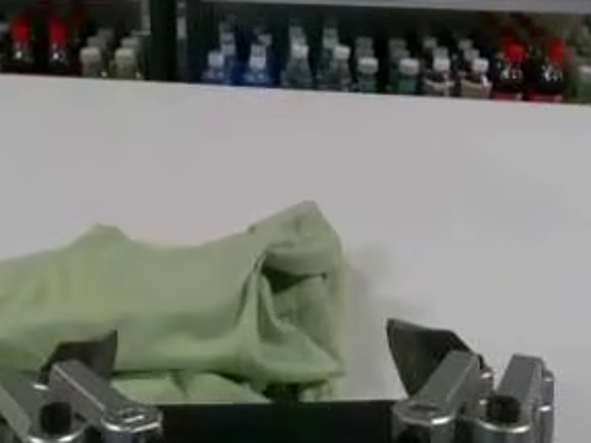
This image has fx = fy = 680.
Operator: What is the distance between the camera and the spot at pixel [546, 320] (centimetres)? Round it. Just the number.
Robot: 37
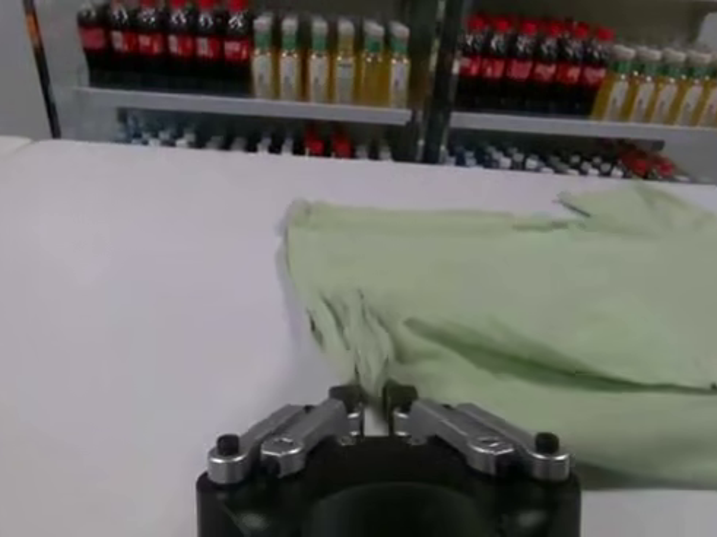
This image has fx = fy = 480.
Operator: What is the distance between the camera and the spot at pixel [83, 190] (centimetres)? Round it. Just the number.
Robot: 51
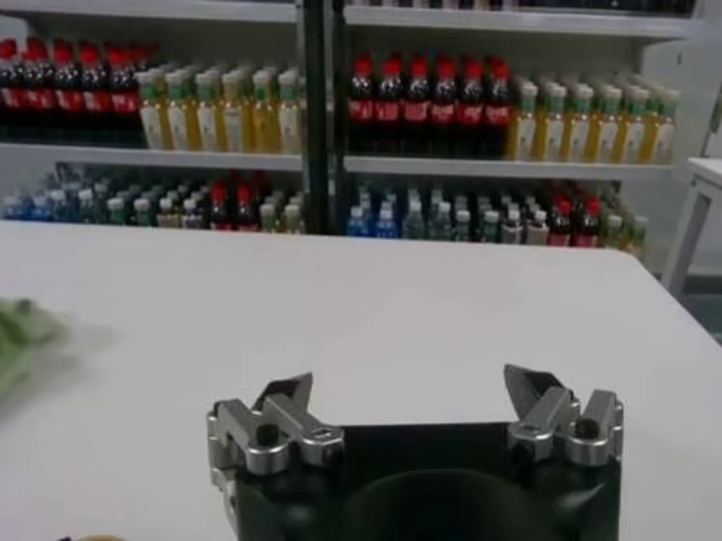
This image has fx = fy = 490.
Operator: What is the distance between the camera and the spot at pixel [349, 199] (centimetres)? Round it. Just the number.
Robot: 142
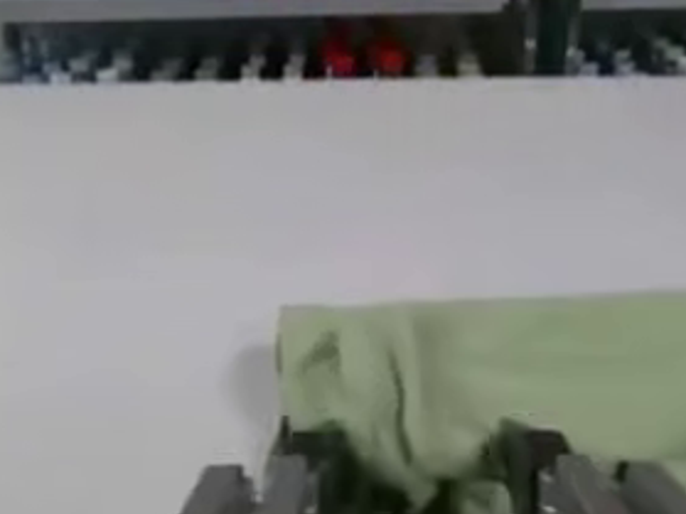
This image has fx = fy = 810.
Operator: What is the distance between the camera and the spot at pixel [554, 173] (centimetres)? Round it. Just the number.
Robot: 44
